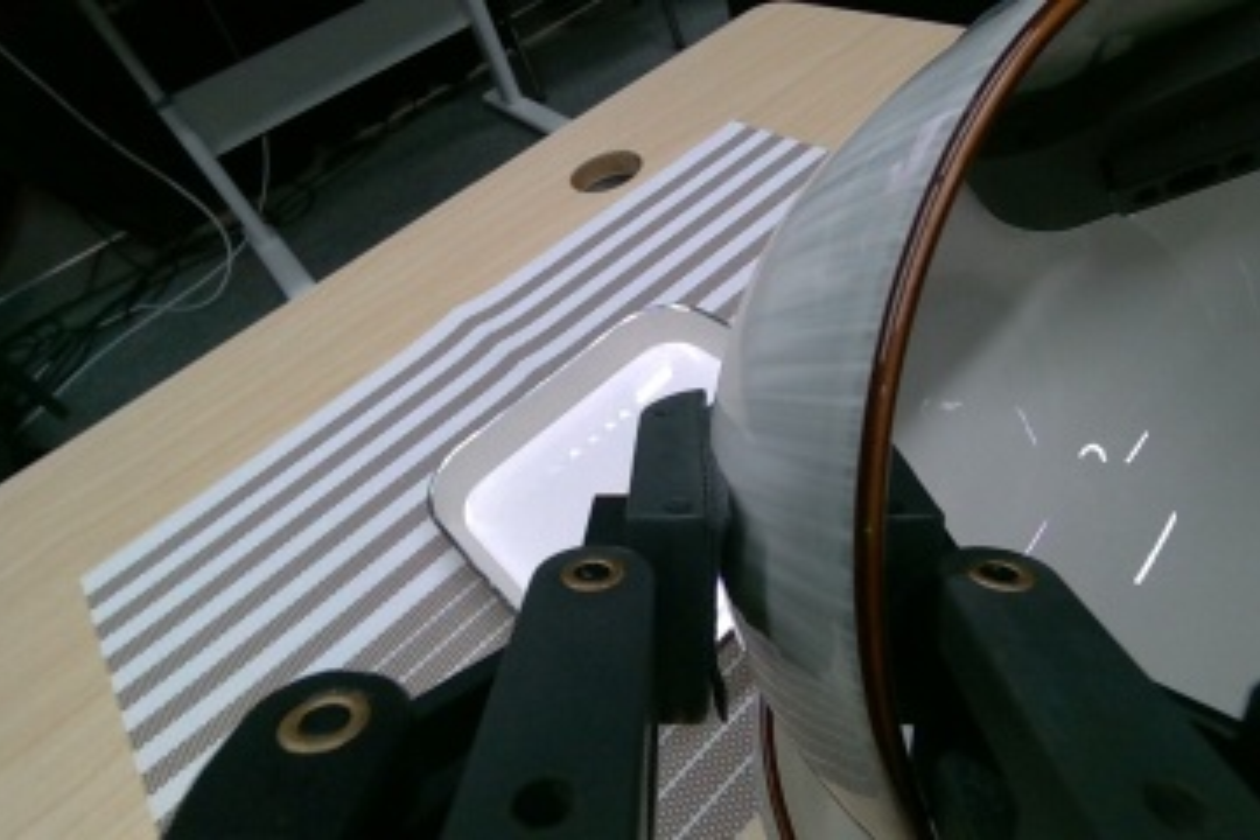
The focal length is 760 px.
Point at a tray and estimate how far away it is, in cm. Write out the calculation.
Pixel: (558, 460)
Edge pixels: (464, 552), (690, 312)
Apparent span = √((690 - 464)² + (552 - 312)²) = 330 px
True span ≈ 14.9 cm
Distance from the camera = focal length × true span / apparent span = 760 × 14.9 / 330 = 34.3 cm
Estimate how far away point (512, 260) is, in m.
0.46
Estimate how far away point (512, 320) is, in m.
0.42
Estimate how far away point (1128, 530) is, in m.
0.15
